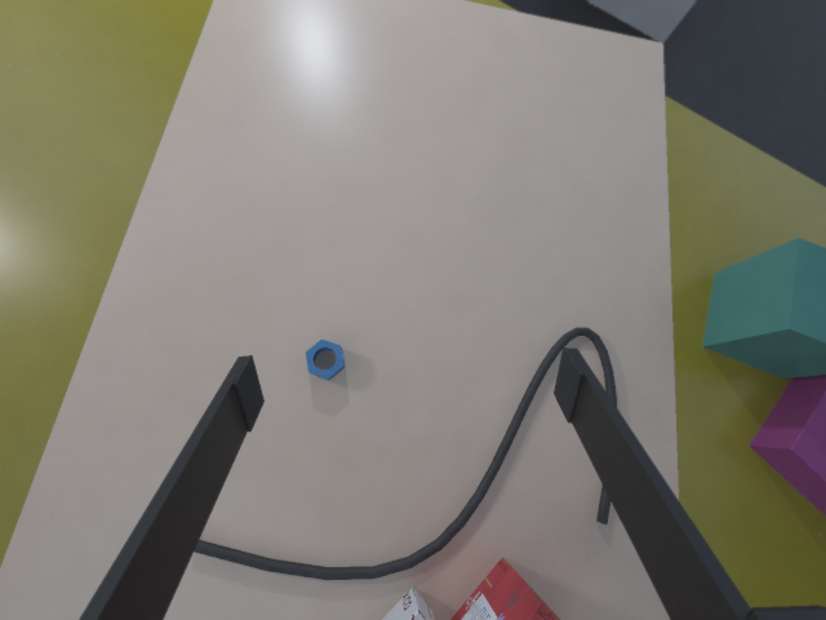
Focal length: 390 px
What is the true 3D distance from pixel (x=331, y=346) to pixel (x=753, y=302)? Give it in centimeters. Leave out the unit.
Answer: 24
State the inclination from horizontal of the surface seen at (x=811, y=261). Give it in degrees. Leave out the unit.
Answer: 0
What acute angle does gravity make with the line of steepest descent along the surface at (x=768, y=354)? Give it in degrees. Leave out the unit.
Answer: 0
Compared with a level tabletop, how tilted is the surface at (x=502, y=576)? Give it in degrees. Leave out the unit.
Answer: 90
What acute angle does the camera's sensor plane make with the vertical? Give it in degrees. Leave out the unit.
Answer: 74
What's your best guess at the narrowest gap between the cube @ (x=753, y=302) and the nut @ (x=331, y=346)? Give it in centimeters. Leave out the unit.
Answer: 22
